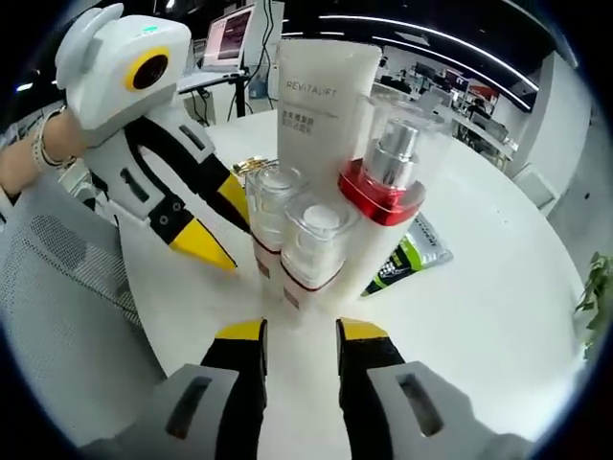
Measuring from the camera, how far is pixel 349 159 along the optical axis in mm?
94

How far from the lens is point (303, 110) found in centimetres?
9.1

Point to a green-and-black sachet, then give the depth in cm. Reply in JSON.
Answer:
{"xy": [408, 254], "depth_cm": 21.7}

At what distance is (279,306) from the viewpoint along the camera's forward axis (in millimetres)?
172

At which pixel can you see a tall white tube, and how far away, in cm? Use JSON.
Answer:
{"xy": [321, 97], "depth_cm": 8.1}

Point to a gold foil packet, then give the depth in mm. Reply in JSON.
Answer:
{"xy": [250, 165], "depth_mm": 316}

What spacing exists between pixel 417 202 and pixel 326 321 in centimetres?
12.8

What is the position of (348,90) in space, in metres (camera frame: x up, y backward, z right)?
(0.061, -0.072, 0.019)

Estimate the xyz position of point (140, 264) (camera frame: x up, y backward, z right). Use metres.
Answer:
(-0.040, -0.178, -0.192)

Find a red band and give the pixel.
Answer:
[381,205]

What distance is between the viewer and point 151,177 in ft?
0.314

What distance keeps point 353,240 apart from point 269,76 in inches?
148.74

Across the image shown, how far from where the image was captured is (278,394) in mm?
119

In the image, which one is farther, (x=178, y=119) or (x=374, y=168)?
(x=178, y=119)

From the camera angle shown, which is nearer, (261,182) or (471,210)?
(261,182)

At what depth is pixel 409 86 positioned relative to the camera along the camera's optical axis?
64.87 inches

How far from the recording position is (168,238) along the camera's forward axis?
0.100 m

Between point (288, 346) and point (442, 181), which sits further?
point (442, 181)

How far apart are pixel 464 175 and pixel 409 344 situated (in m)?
0.491

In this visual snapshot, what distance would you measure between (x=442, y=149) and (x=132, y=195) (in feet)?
2.306

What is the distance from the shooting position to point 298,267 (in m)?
0.097
